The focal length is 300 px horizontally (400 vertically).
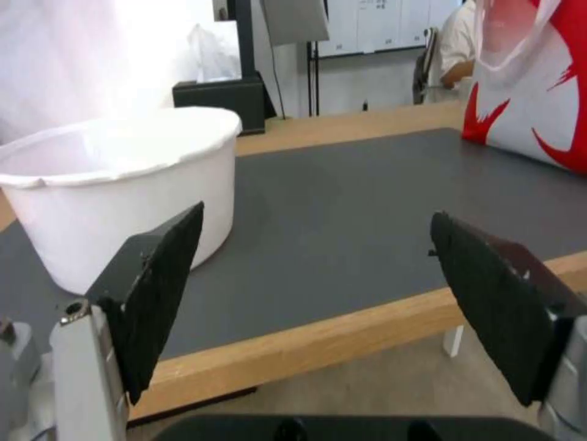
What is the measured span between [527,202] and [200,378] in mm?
403

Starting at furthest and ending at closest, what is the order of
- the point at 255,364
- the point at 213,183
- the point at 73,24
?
the point at 73,24 → the point at 213,183 → the point at 255,364

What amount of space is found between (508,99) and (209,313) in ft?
1.64

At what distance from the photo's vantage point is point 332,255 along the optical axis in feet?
0.98

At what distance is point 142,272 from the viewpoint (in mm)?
84

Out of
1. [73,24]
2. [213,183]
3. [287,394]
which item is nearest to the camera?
[213,183]

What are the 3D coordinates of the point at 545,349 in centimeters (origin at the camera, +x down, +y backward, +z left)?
(2.2, -7.0, -6.0)

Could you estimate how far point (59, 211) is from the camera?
22.3 centimetres

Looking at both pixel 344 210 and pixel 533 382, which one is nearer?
pixel 533 382

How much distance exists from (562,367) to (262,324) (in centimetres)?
19.1

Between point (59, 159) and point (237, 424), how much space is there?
0.39 meters

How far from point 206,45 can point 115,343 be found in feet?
2.30

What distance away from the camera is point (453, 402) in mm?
1078

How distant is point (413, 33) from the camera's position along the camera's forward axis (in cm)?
314.7

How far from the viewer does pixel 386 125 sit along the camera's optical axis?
719mm

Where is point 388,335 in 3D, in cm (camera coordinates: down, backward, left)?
(6.8, -24.2, -7.8)

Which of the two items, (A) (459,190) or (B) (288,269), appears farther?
(A) (459,190)

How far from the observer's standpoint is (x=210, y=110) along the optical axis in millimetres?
384

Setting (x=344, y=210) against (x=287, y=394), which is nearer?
(x=344, y=210)

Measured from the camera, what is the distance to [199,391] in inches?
8.86

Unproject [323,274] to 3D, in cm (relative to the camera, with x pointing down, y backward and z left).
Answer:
(3.6, -27.8, -2.9)

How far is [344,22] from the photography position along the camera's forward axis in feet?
9.59

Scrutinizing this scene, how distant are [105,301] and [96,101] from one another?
81.3 centimetres
